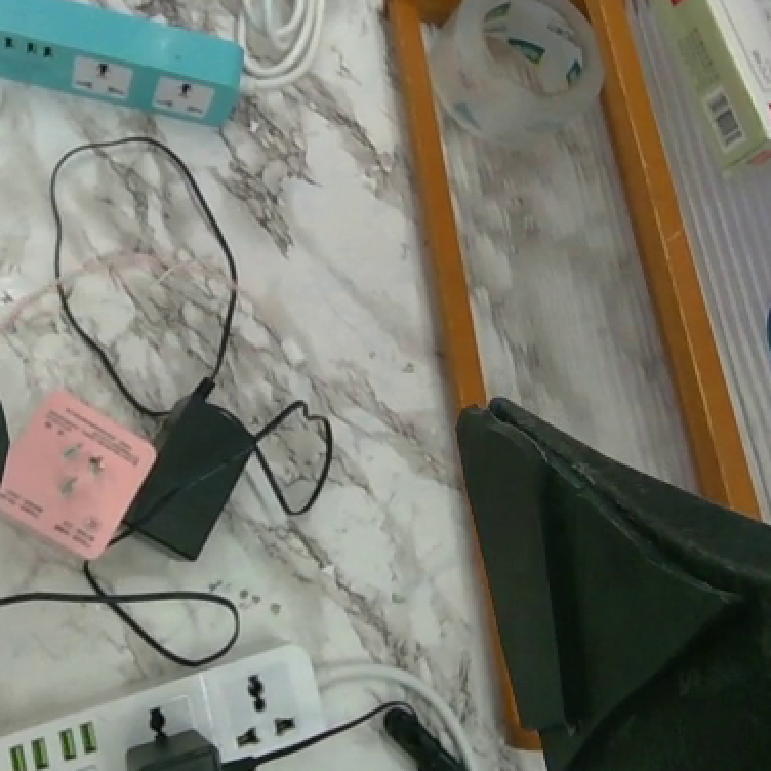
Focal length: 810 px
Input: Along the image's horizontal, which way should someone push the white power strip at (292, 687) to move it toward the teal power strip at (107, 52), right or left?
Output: left
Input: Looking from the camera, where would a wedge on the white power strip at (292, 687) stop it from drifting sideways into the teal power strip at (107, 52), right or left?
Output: left
